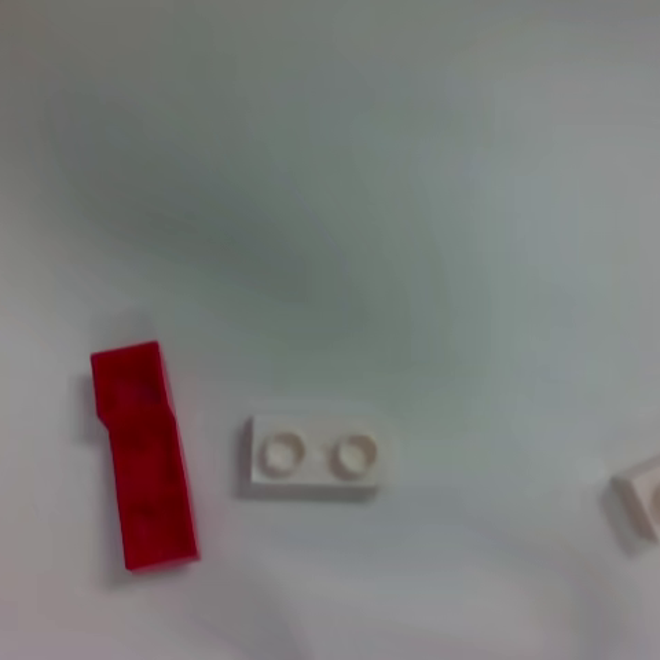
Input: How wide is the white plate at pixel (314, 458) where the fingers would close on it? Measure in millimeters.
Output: around 15 millimeters
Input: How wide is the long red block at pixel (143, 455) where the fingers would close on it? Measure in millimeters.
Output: around 16 millimeters
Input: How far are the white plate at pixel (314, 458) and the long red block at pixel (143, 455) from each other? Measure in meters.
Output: around 0.04 meters
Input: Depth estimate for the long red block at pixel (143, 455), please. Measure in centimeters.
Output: around 19 centimeters
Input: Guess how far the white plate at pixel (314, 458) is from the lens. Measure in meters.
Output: around 0.18 meters
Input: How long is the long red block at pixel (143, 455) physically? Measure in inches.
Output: around 2 inches
